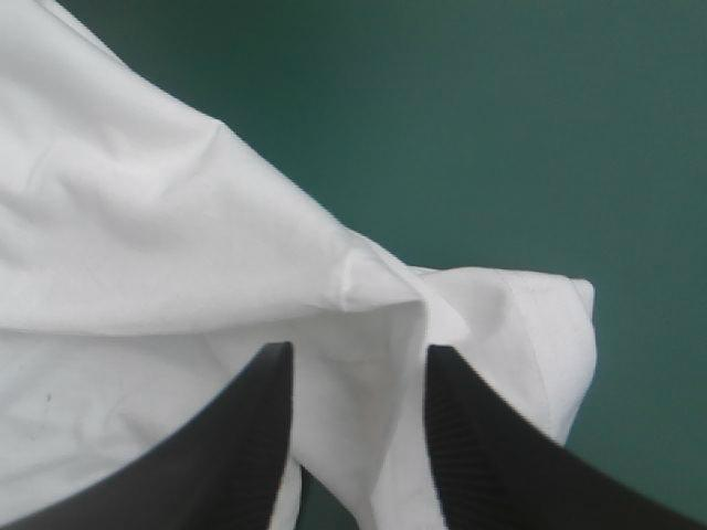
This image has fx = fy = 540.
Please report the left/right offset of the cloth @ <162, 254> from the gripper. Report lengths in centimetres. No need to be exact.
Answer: left 7 centimeters
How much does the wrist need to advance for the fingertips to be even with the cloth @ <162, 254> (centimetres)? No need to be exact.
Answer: ~7 centimeters
